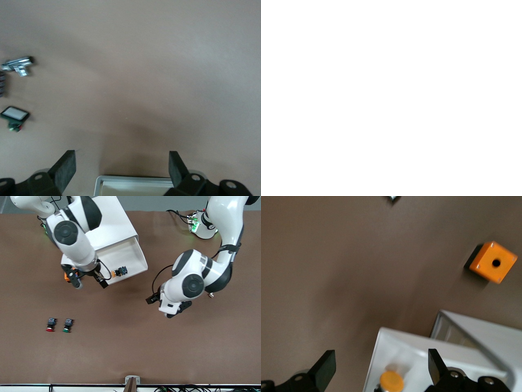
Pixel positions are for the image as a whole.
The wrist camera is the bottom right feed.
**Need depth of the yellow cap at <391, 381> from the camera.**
0.237 meters

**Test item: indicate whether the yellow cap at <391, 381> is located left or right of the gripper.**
right

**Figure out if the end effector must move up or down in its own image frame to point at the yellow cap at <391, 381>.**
down

